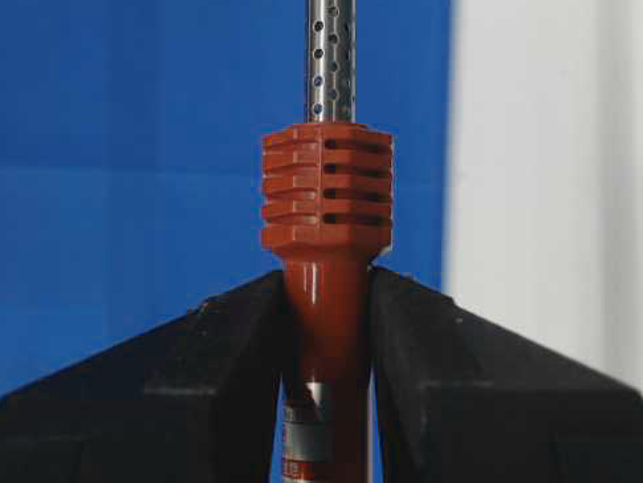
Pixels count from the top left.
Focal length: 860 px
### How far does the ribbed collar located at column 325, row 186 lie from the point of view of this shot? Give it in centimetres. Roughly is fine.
15 cm

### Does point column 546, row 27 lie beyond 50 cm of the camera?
nope

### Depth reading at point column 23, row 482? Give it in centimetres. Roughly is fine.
7 cm

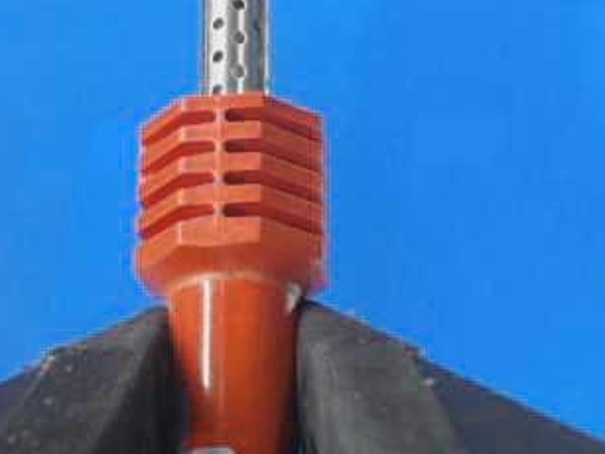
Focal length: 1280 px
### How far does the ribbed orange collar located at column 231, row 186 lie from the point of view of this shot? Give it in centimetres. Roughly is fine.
15 cm

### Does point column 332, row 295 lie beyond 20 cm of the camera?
yep

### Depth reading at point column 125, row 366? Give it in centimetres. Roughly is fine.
12 cm

